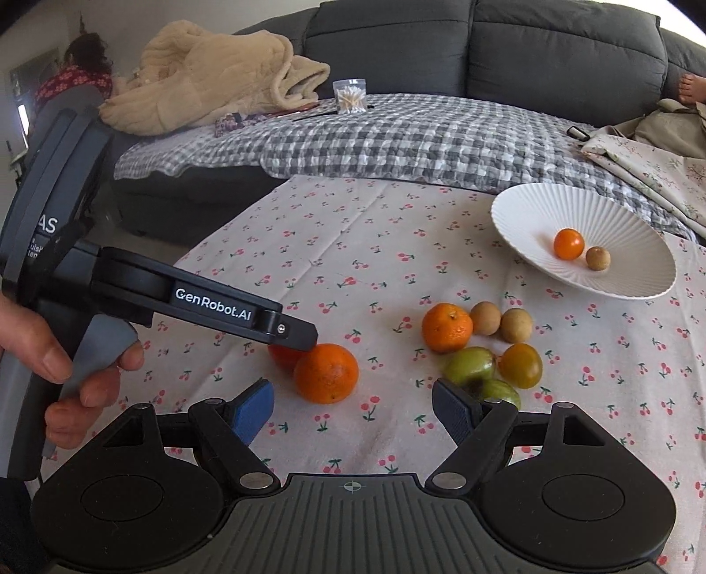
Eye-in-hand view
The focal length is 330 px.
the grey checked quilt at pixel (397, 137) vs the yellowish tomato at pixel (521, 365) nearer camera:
yellowish tomato
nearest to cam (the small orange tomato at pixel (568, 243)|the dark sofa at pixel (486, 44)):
small orange tomato
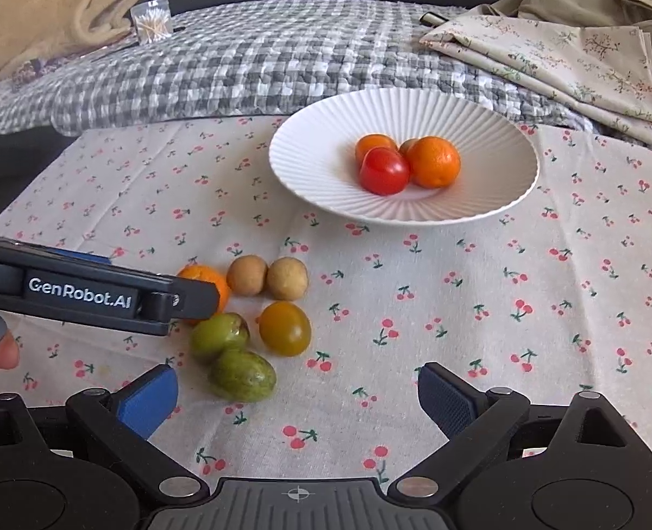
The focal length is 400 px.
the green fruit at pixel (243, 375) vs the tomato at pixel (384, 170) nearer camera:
green fruit
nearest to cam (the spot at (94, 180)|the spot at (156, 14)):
spot at (94, 180)
